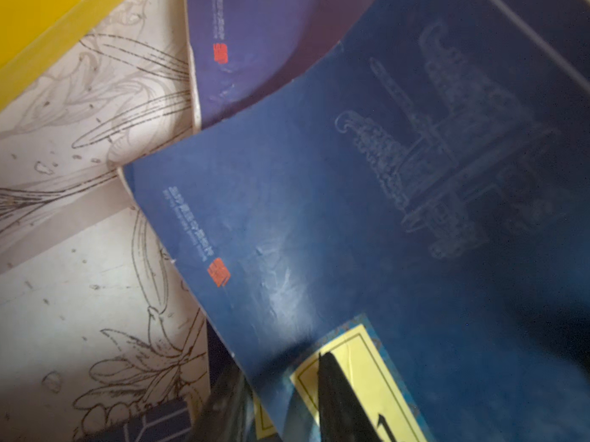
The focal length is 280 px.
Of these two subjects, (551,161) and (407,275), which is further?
(407,275)

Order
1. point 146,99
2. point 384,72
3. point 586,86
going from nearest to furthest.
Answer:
point 586,86 → point 384,72 → point 146,99

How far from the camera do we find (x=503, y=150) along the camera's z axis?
7.5 cm

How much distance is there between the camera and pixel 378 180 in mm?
94

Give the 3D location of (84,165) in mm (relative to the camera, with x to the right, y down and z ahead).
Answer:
(-78, -19, 102)

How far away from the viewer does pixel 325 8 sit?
12.5cm

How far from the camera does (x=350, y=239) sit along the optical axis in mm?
98

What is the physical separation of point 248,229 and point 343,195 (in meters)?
0.03

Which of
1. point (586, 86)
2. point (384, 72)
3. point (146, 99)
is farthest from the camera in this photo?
point (146, 99)

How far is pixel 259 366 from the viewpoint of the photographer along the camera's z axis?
85 millimetres

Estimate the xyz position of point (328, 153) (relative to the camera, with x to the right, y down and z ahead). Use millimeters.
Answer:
(11, -23, 101)

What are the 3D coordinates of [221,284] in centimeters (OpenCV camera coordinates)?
(-2.2, 1.7, 8.5)

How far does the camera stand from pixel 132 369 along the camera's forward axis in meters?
0.10

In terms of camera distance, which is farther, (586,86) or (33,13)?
(33,13)

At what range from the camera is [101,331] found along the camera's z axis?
0.10 meters

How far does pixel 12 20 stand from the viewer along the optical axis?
9.3 centimetres

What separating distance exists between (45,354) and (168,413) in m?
0.04

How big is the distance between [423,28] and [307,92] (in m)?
0.04

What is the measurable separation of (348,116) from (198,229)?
6.1 cm

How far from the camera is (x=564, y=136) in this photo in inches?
2.67

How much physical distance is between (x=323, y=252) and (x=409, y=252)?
2.7 centimetres

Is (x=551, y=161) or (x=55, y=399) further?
(x=55, y=399)
